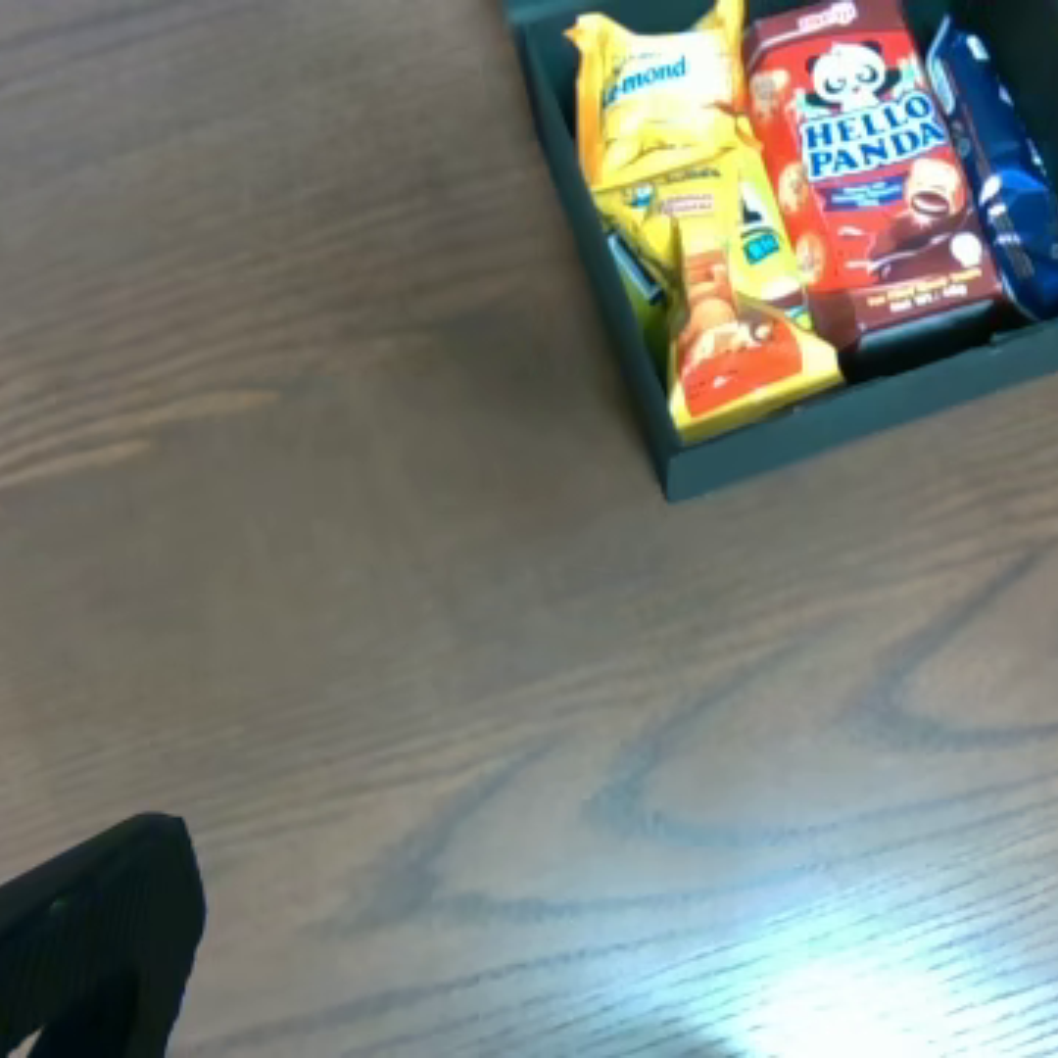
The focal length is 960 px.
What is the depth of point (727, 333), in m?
0.344
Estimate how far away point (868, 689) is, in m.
0.387
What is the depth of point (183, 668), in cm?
40.2
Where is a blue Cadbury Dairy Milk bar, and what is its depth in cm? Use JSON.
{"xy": [1027, 224], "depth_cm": 37.9}
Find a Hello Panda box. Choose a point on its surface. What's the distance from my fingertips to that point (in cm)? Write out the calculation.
Where the fingertips would meet: pixel (619, 868), depth ≈ 9.5 cm
Hello Panda box: pixel (844, 116), depth ≈ 37.9 cm
Forward = object depth - fingertip depth = 37.9 - 9.5 = 28.4 cm
Right of the fingertips ≈ 8.7 cm
Down from the fingertips ≈ -19.9 cm
Straight-line distance = √(forward² + right² + down²) = √(28.4² + 8.7² + (-19.9)²) = 35.8 cm
